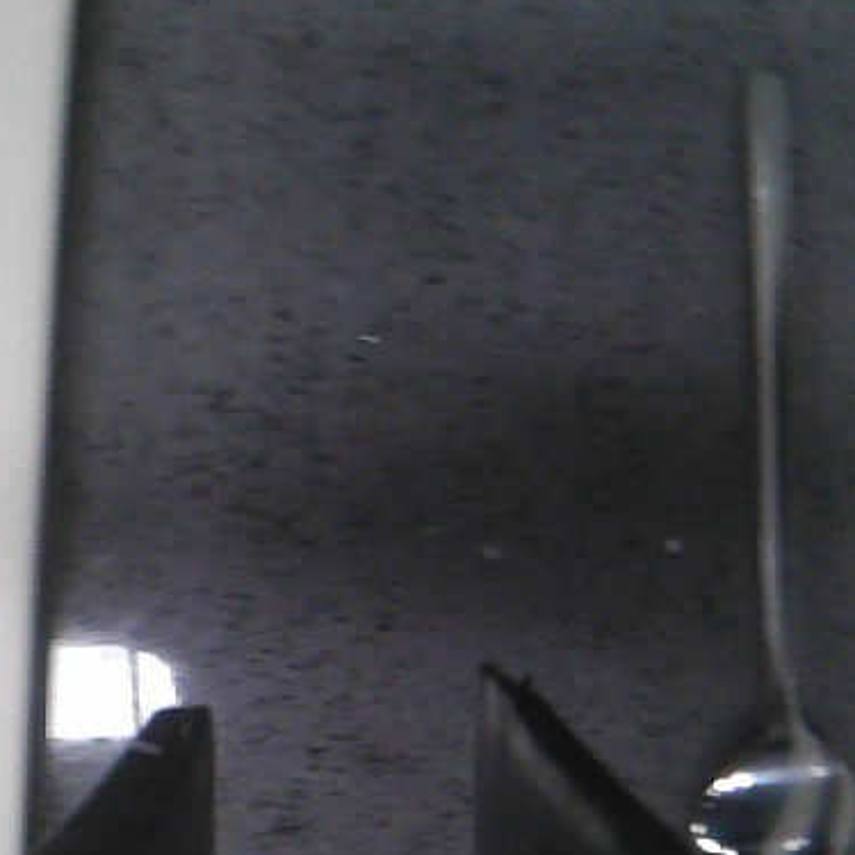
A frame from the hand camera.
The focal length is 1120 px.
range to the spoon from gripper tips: 6.5 inches
